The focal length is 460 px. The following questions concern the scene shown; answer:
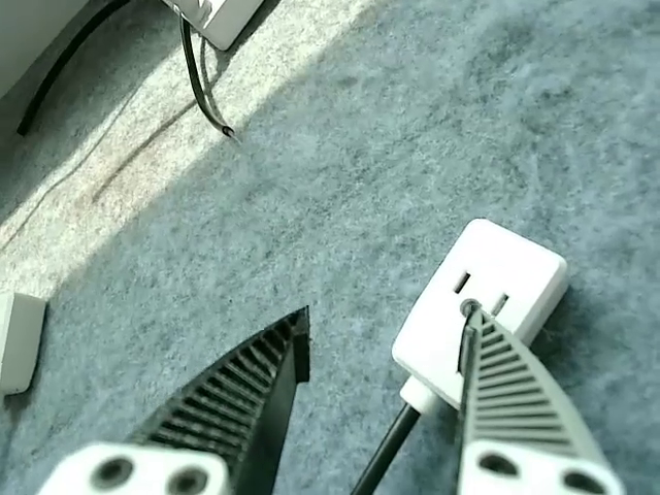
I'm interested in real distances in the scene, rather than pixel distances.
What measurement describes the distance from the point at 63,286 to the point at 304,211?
13.4cm

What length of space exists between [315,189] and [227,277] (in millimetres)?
49

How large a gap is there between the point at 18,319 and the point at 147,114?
0.120 meters

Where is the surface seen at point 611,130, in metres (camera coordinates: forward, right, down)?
(0.140, 0.084, -0.035)

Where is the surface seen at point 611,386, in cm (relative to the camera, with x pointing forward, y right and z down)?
(12.1, 7.3, 3.6)

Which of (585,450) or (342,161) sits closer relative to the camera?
(585,450)

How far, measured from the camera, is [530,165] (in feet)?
0.482

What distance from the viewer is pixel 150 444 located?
0.078 m

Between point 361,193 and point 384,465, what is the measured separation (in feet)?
0.295

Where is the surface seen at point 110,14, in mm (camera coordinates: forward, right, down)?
(287, -135, -144)

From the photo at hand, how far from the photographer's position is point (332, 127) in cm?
18.5

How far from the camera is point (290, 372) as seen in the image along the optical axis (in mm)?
111

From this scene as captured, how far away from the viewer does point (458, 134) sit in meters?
0.160

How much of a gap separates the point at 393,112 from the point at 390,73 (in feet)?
0.058

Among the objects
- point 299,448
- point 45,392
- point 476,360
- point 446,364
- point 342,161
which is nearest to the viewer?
point 476,360

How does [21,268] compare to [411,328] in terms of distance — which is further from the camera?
[21,268]

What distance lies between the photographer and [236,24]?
22.8 centimetres

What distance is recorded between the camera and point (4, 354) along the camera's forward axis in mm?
224

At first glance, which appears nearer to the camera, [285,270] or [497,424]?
[497,424]

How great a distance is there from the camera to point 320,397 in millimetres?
154

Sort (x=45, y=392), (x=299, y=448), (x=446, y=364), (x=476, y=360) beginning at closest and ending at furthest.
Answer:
(x=476, y=360) → (x=446, y=364) → (x=299, y=448) → (x=45, y=392)

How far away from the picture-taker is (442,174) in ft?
0.520
